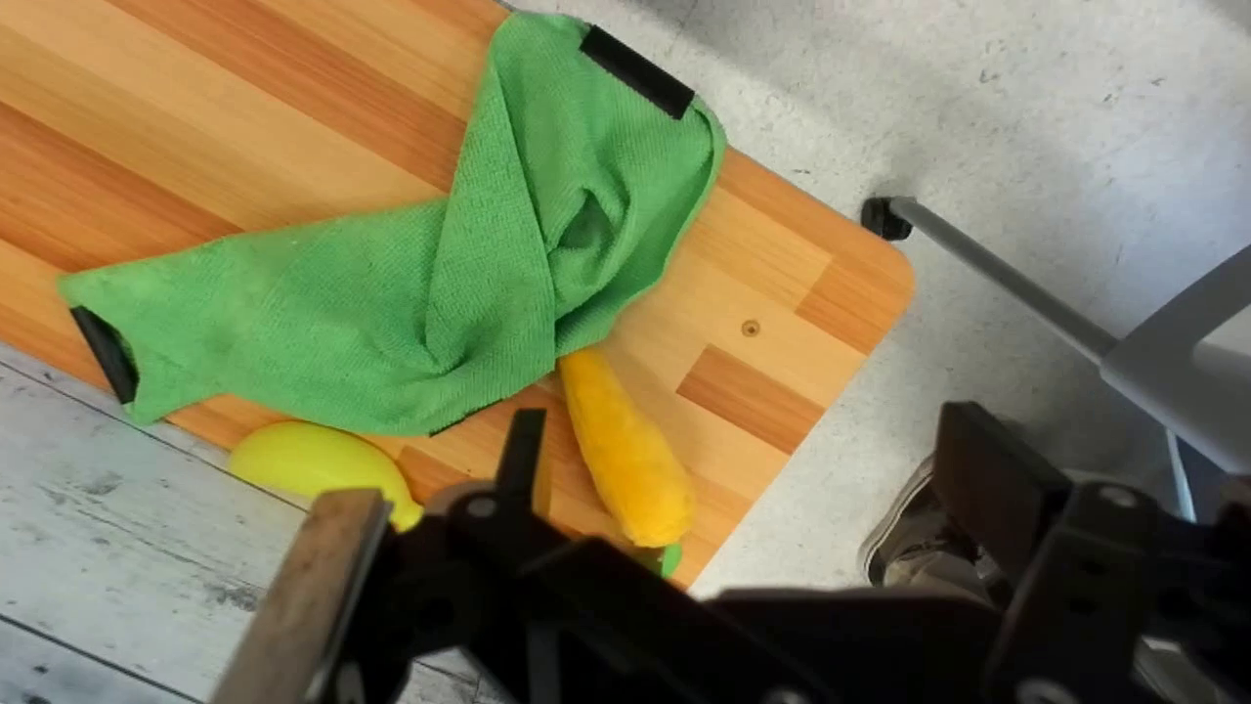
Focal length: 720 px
In real life, the carrot plushie at (x=626, y=450) is about ninety-five millimetres long.
The width across the carrot plushie at (x=626, y=450) works out to thirty-eight millimetres.
The segment joining the yellow squash-like toy at (x=318, y=461) and the carrot plushie at (x=626, y=450) has a length of one hundred forty-five millimetres.
The photo places the yellow squash-like toy at (x=318, y=461) at a depth of three hundred thirty-four millimetres.
